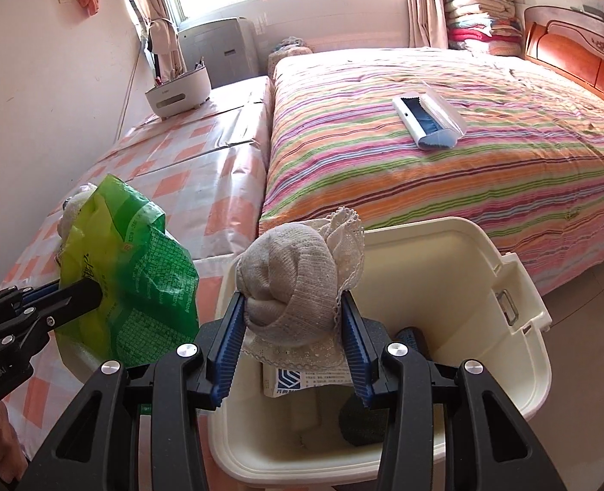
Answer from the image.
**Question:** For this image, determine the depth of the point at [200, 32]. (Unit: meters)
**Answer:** 1.437 m

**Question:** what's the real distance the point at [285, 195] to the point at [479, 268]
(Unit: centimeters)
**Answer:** 21.6 cm

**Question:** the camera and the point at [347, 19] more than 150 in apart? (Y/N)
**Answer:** N

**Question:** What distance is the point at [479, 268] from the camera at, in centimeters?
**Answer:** 18.2 cm

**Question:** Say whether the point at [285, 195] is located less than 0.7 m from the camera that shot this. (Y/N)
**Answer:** Y

